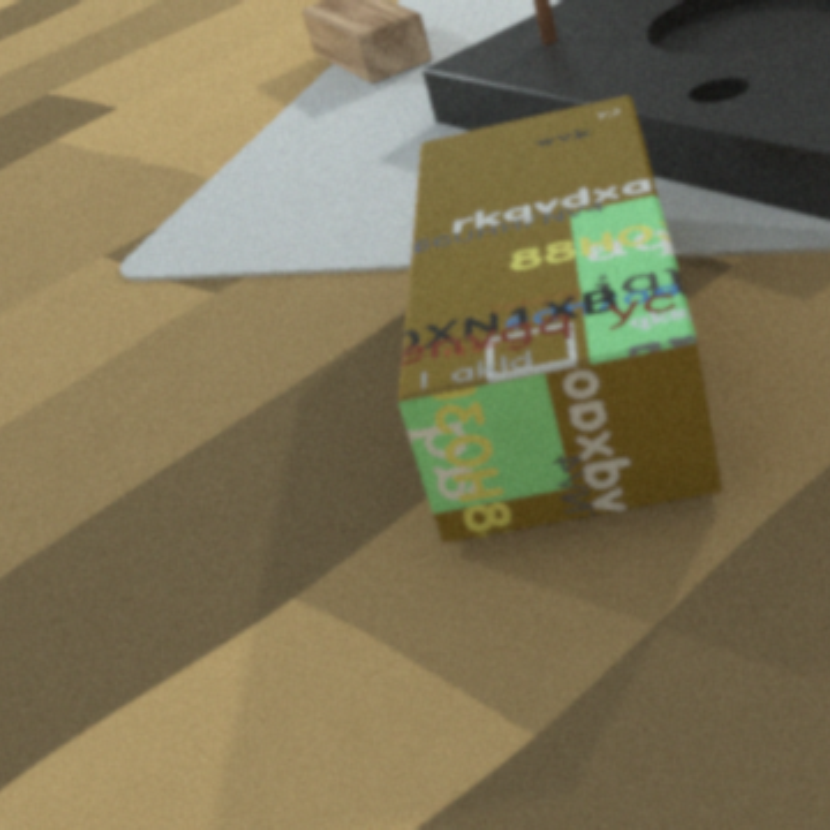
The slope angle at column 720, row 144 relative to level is 89 deg.
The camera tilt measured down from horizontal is 31 deg.
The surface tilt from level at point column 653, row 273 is 0 deg.
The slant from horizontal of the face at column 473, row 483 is 90 deg.
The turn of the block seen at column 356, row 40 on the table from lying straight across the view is 66 deg.
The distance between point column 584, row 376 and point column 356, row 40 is 9.8 in.
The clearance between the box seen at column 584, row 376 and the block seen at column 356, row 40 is 5.4 in.
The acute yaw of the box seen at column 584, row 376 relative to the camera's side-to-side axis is 88 deg.
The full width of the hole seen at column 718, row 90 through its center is 0.6 in.
